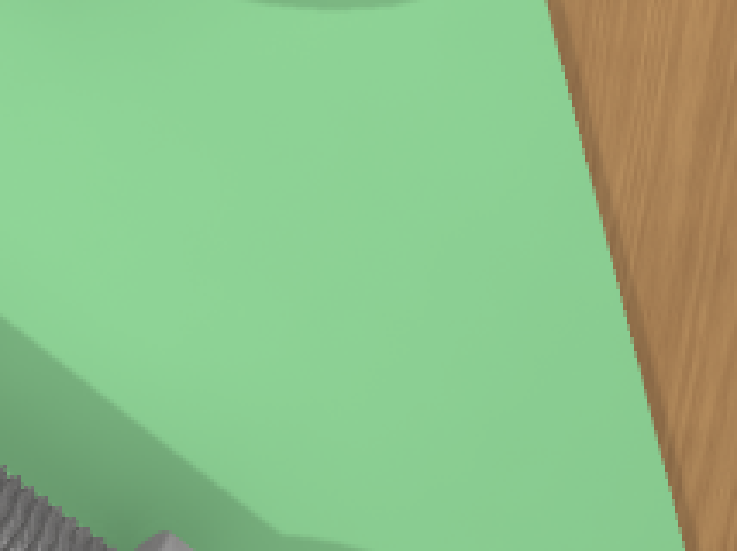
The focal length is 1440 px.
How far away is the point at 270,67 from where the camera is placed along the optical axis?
292 millimetres

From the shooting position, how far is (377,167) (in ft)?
0.984

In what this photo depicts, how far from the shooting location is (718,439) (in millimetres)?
329

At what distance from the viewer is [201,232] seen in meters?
0.297

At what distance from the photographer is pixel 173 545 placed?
28.8cm
